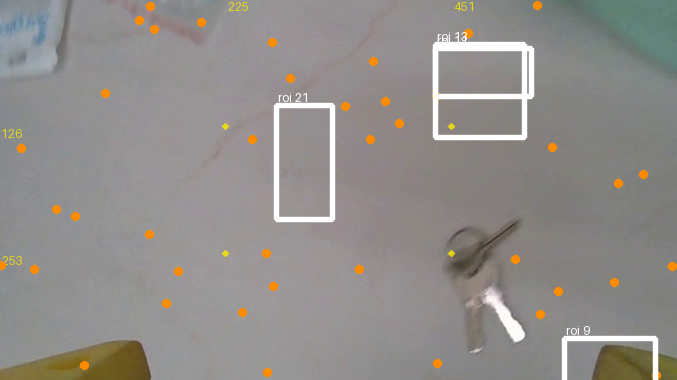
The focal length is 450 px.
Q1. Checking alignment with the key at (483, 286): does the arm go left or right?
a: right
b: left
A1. a

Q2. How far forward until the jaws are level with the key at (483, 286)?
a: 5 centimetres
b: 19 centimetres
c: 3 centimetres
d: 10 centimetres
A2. d

